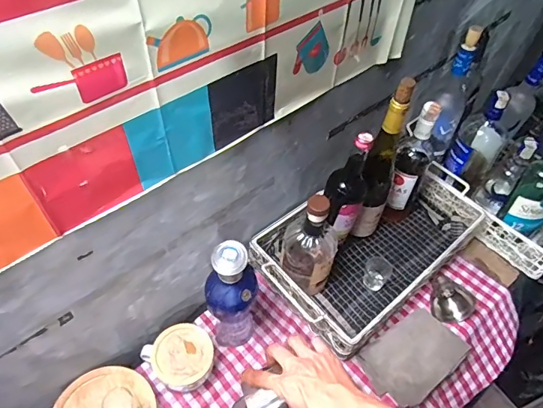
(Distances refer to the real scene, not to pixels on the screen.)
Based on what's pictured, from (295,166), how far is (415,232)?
31.4 cm

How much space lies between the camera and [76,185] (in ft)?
1.425

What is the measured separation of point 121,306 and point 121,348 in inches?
3.93

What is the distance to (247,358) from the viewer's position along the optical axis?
2.462 ft

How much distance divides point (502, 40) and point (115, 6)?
3.320ft

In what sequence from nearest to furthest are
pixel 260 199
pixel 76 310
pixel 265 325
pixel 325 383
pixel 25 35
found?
pixel 25 35, pixel 325 383, pixel 76 310, pixel 260 199, pixel 265 325

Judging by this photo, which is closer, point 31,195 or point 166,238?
point 31,195

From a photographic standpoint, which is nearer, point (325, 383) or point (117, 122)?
point (117, 122)

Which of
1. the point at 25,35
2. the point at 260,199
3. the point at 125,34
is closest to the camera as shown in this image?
the point at 25,35

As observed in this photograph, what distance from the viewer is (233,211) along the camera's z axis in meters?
0.675

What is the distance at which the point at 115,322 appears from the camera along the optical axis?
0.640m

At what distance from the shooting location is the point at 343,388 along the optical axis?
467 mm

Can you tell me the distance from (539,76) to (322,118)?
42.0 centimetres

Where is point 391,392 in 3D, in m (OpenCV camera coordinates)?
(0.192, 0.303, 0.675)

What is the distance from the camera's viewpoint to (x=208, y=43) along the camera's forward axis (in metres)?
0.440

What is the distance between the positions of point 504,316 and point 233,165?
588 mm

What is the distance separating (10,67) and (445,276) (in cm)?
74.9

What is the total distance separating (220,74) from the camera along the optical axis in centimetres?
47.7

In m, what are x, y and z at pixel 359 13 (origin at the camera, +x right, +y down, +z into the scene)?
(0.122, -0.265, 0.584)

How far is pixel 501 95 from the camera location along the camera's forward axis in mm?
753

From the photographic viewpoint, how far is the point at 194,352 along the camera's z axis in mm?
681

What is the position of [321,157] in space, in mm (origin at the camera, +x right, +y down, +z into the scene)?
(93, -87, 785)

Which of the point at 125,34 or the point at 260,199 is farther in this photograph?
the point at 260,199
